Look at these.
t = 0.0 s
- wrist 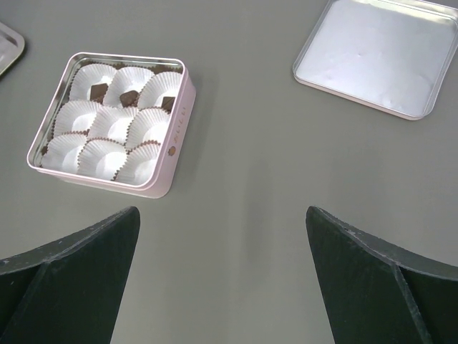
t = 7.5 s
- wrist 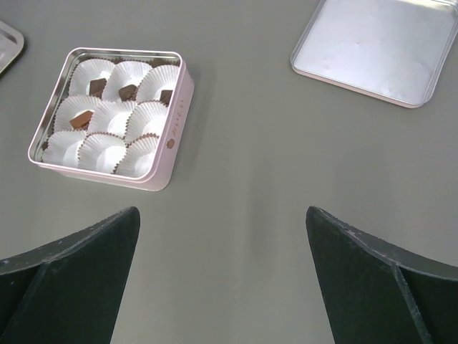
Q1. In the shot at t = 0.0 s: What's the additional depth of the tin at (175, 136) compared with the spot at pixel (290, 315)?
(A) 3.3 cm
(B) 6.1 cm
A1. B

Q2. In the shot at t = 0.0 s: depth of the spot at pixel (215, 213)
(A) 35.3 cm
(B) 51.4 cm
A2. A

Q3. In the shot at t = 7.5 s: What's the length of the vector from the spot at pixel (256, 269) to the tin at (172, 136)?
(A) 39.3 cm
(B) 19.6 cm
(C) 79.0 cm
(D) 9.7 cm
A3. B

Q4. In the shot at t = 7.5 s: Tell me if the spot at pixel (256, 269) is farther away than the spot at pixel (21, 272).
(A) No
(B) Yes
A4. B

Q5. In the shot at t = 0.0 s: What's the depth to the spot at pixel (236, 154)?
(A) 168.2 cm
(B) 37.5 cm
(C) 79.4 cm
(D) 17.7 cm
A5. B

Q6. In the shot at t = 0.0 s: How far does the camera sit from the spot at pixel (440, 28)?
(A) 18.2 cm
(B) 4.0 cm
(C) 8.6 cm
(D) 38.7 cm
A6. D

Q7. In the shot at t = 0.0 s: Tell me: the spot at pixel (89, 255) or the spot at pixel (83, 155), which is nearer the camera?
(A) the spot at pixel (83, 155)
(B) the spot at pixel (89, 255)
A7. B

